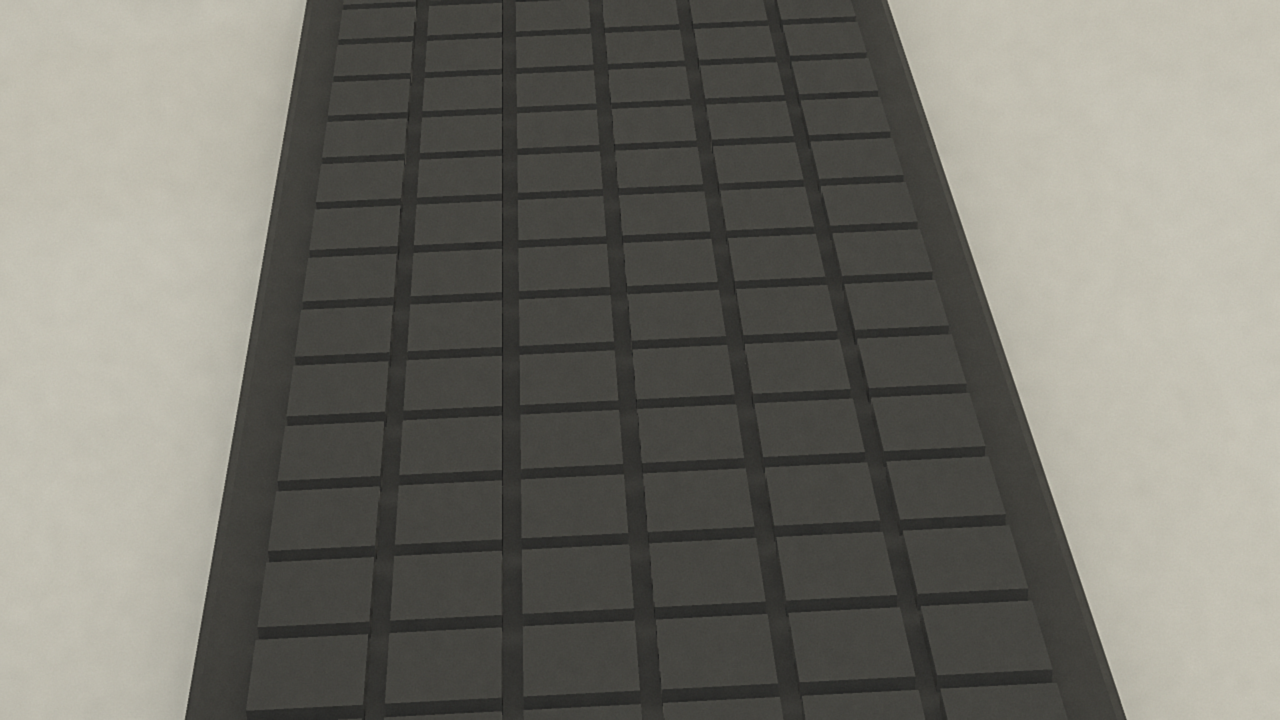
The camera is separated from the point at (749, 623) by 36.2 centimeters.
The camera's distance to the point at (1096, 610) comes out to 39.1 centimeters.
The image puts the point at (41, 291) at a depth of 48.7 centimeters.
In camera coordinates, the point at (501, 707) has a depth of 35.0 centimeters.
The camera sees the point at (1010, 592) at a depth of 36.8 centimeters.
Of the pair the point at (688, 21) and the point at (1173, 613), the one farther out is the point at (688, 21).
